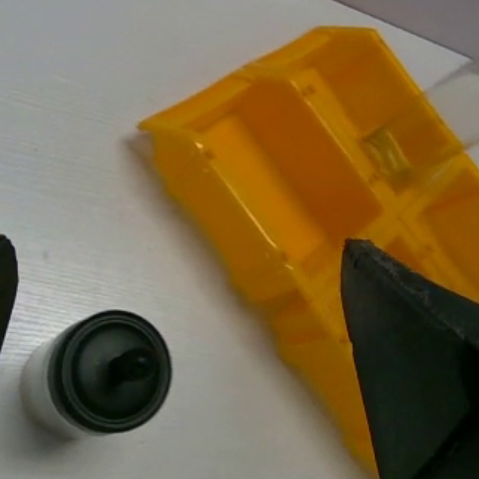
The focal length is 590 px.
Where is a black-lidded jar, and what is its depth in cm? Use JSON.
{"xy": [97, 375], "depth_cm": 29.2}
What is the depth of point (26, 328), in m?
0.390
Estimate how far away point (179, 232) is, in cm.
46.5
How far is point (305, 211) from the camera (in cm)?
52.1
